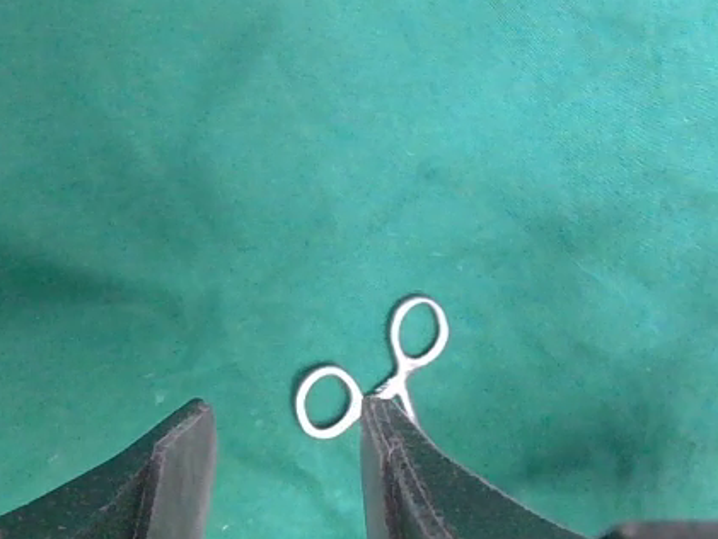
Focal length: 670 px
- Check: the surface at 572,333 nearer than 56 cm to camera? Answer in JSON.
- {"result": true}
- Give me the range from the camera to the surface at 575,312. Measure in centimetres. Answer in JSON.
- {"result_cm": 25.9}
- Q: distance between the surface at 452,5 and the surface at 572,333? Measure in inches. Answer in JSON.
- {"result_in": 5.2}
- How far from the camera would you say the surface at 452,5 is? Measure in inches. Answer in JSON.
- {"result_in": 7.6}
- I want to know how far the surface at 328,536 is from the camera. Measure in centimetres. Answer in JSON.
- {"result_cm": 22.8}
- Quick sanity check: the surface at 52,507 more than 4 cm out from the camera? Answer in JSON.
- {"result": true}
